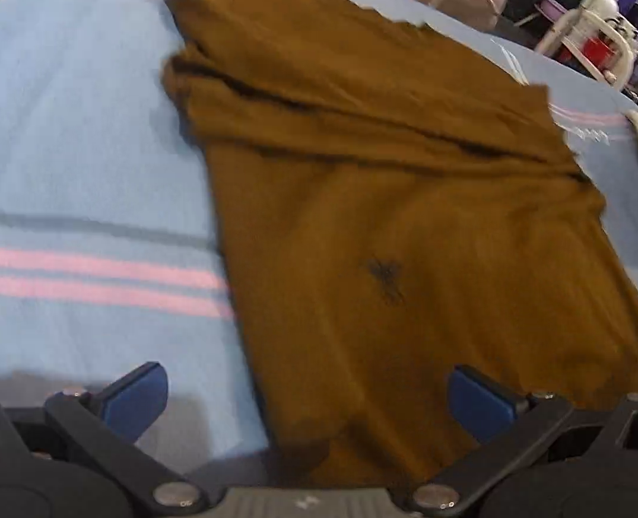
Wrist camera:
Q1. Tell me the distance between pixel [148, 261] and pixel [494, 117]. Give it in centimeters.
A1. 33.3

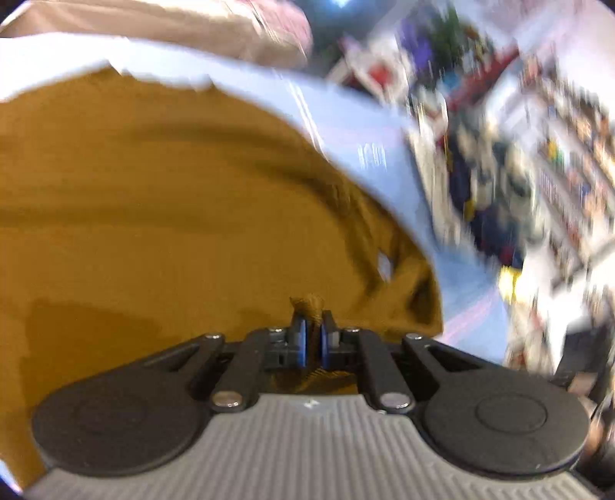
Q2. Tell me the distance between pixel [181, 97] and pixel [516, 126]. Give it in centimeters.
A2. 278.1

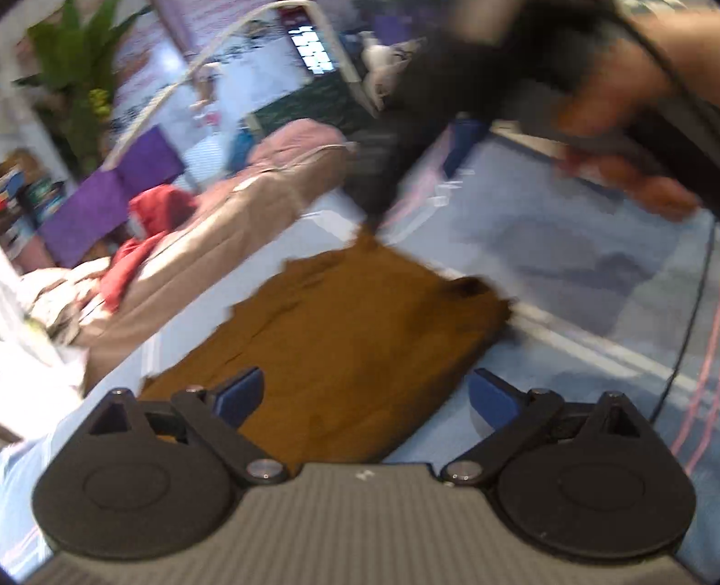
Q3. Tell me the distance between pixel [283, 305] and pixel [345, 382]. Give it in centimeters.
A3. 11.2

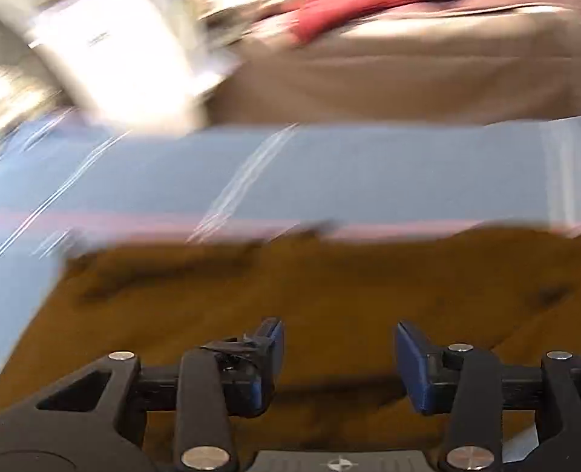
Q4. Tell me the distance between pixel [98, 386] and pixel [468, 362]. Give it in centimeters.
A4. 7.7

